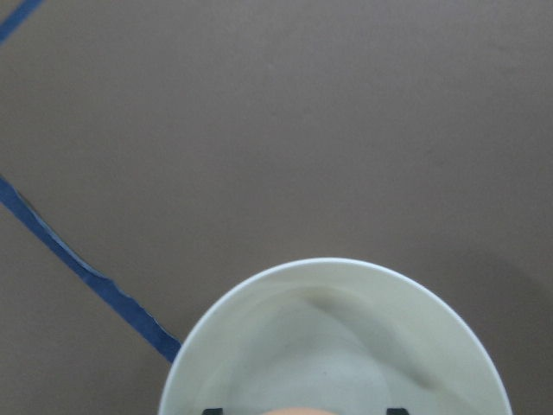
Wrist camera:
From where this photo was taken, how far away is the spot at pixel (347, 91)?
Options: 212 mm | 137 mm | 88 mm | 57 mm
212 mm
How far back from the lens is the spot at pixel (370, 70)?
Options: 336 mm | 214 mm
214 mm
what is distance of the spot at pixel (60, 220) to the camera
Options: 206 mm | 443 mm | 302 mm
206 mm
need distance the spot at pixel (60, 220) to the spot at pixel (347, 91)
Options: 46 mm | 24 mm | 87 mm | 163 mm
163 mm
Along the viewing direction, how far away is the spot at pixel (378, 86)?
Options: 418 mm | 108 mm | 823 mm | 212 mm
212 mm
Depth to the spot at pixel (123, 130), please.
Options: 214 mm | 437 mm
214 mm
I want to know how far the spot at pixel (349, 128) is from the camera.
Options: 53 mm | 208 mm | 84 mm | 132 mm
208 mm
